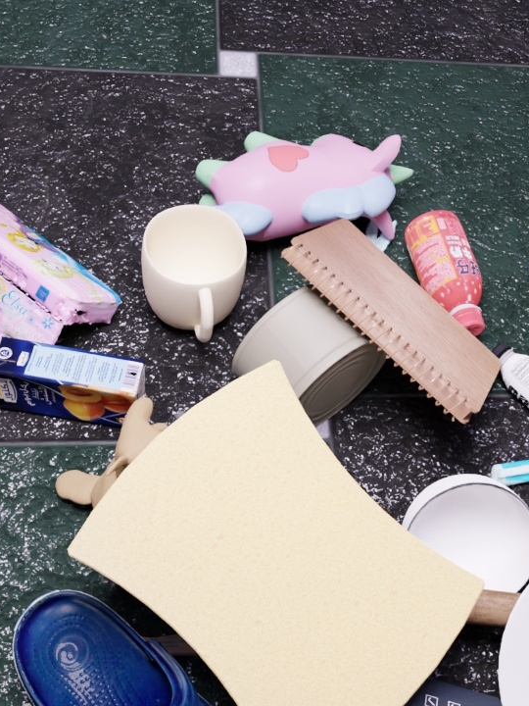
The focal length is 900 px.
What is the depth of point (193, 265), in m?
0.808
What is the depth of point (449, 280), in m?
0.894
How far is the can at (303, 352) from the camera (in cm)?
81.1
